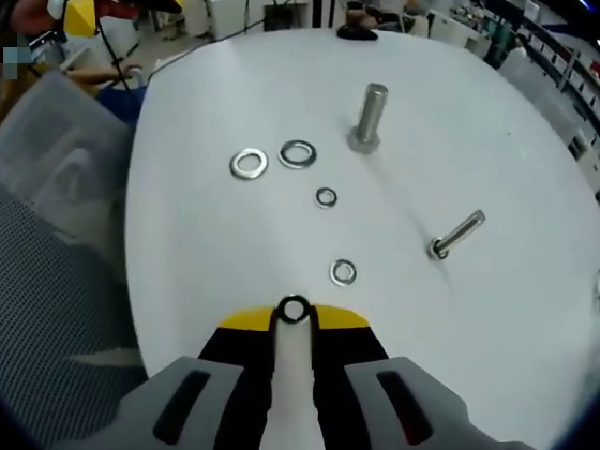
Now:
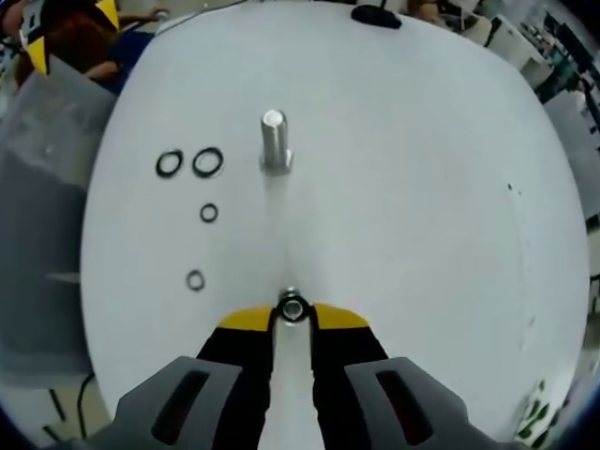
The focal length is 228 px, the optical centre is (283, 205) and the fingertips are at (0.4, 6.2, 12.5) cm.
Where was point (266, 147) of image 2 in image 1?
[363, 123]
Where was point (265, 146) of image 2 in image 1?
[362, 122]
